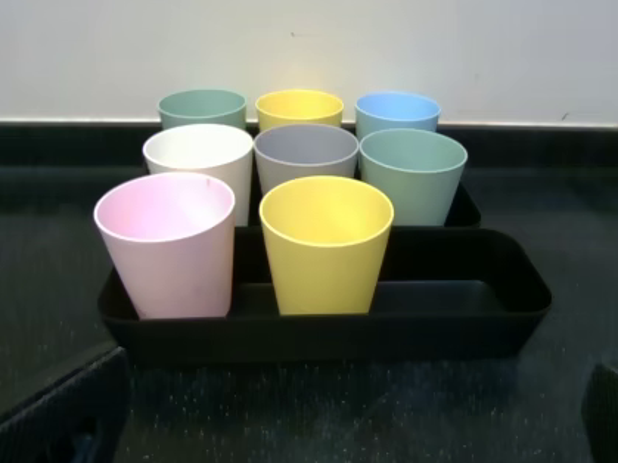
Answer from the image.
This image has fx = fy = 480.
Which has the lower depth value, the spot at x=188, y=428 or the spot at x=25, y=249?
The spot at x=188, y=428 is the nearer one.
From this vantage point, how far off is the spot at x=314, y=130? Give it in centimetres.
38.3 cm or so.
Is the camera closer to the spot at x=78, y=213 than to the spot at x=313, y=140?
No.
Tell me the distance from the camera to the spot at x=429, y=204. Give it in centimetres.
I'd say 34.9 cm.
What's the straight distance from the spot at x=314, y=130 over to the spot at x=313, y=140? Give it in centimetres.
About 0.8 cm, straight-line.
